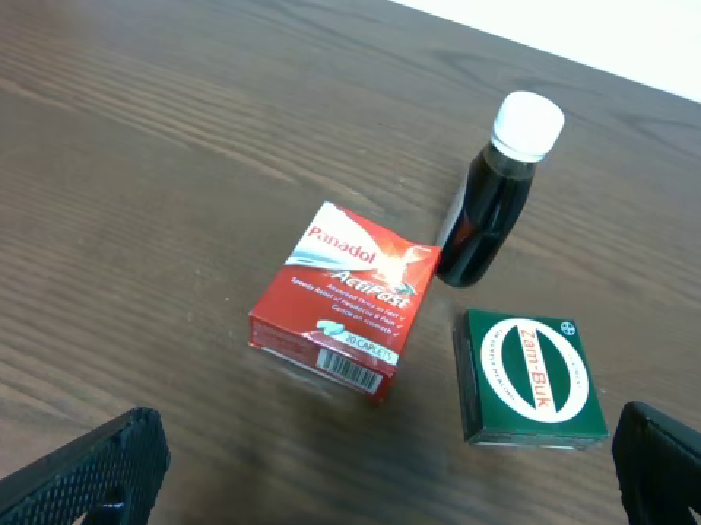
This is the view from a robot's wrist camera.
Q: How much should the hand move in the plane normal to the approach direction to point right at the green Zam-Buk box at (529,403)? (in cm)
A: 7.1 cm right, 8.3 cm down
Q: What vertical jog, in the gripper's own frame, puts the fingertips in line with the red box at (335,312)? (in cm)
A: 4.7 cm down
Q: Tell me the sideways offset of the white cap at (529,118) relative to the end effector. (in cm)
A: 7.0 cm right
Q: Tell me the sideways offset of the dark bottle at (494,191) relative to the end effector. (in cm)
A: 5.9 cm right
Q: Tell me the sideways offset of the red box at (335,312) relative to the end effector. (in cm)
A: 2.0 cm left
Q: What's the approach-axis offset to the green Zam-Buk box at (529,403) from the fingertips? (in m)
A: 0.098 m
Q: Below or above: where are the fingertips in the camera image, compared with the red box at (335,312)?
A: below
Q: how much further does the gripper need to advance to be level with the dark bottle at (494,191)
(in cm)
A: 15.9 cm
